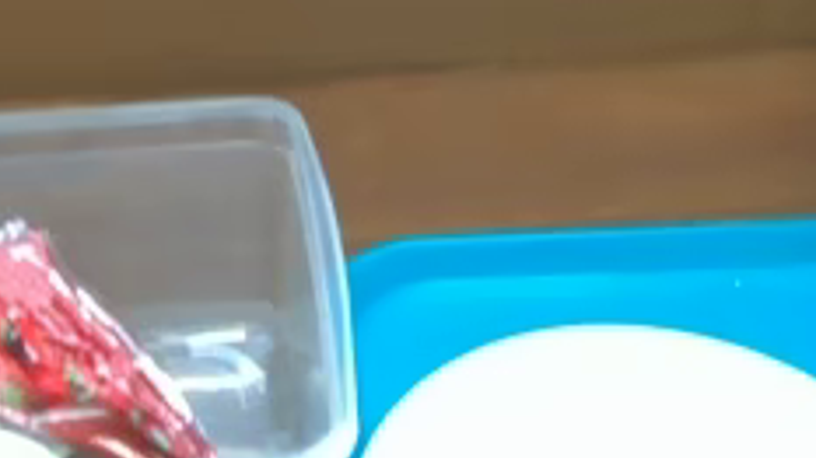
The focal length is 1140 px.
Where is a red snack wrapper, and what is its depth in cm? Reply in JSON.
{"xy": [36, 351], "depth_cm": 35.1}
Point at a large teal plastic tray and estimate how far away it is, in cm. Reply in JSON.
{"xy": [754, 284], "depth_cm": 47.5}
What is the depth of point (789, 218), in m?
0.49
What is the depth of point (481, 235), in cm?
48.3
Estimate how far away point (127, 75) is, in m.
0.66
